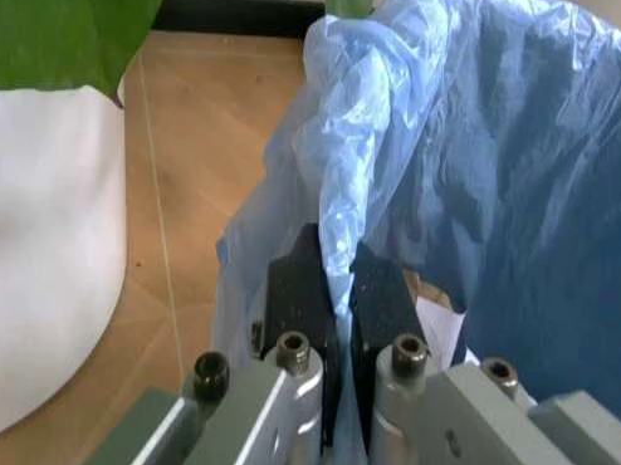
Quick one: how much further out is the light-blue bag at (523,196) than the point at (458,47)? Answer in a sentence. Subtracting the depth of the point at (458,47) from that of the light-blue bag at (523,196) gives 6.0 cm.
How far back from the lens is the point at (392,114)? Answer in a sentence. The camera is separated from the point at (392,114) by 14.1 cm.
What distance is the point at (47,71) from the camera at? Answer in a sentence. The point at (47,71) lies at roughly 13.1 cm from the camera.
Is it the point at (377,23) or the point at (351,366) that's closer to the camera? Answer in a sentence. Between the point at (351,366) and the point at (377,23), the nearer to the camera turns out to be the point at (351,366).
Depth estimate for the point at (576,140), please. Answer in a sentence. The point at (576,140) appears at a camera distance of 19.9 cm.
